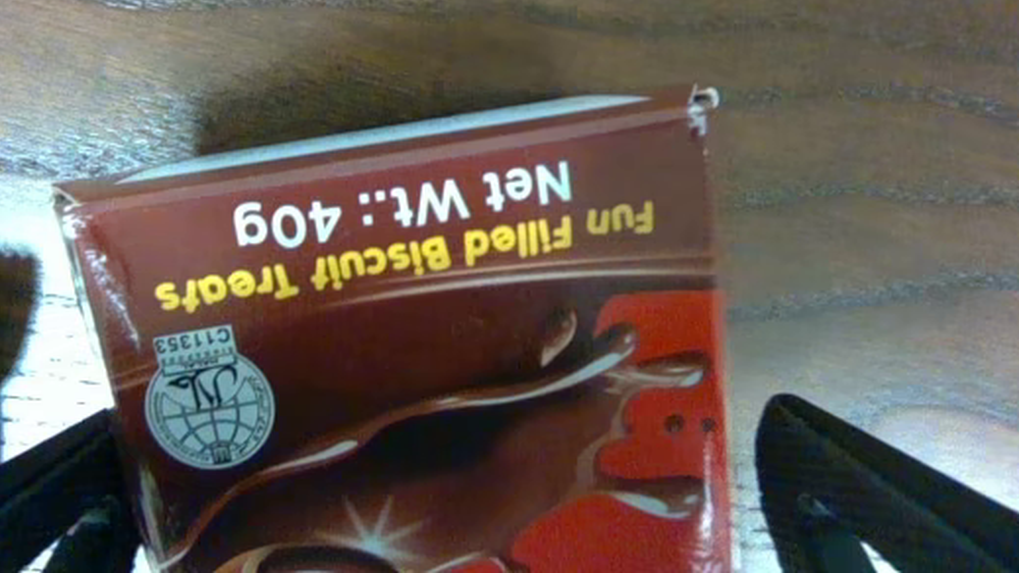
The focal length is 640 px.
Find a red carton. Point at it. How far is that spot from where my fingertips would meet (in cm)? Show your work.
Where the fingertips would meet: pixel (444, 451), depth: about 9.5 cm
Red carton: pixel (401, 314), depth: about 6.1 cm
Ahead = object depth - fingertip depth = 6.1 - 9.5 = -3.4 cm
Right of the fingertips: about -0.4 cm
Down from the fingertips: about -2.5 cm
Total distance = sqrt(ahead^2 + right^2 + down^2) = sqrt((-3.4)^2 + (-0.4)^2 + (-2.5)^2) = 4.2 cm
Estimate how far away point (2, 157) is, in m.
0.093
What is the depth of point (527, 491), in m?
0.065
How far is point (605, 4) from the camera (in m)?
0.098
